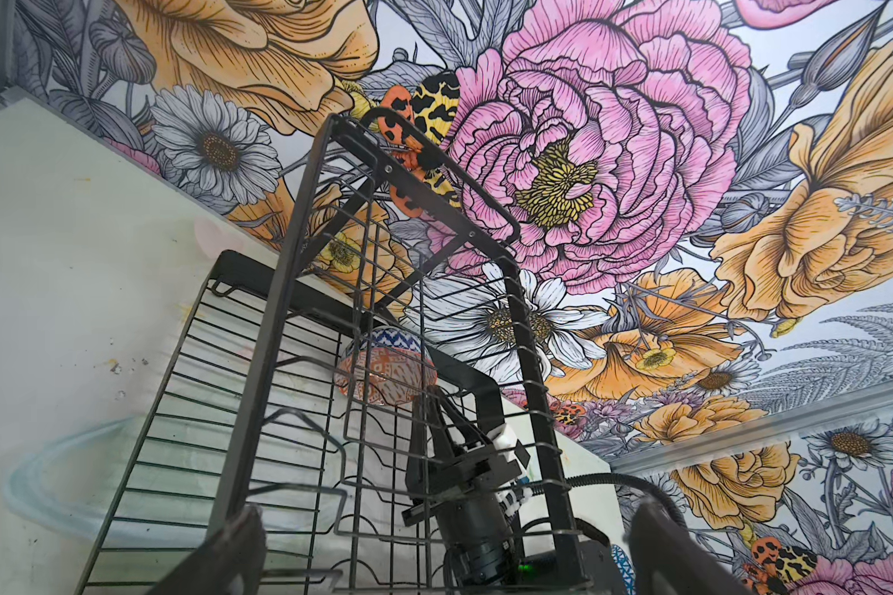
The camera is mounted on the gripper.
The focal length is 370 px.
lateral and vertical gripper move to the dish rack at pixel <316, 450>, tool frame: left 5.5 in; down 7.8 in
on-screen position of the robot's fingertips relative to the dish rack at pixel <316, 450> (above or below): below
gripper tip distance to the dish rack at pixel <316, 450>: 13.0 in
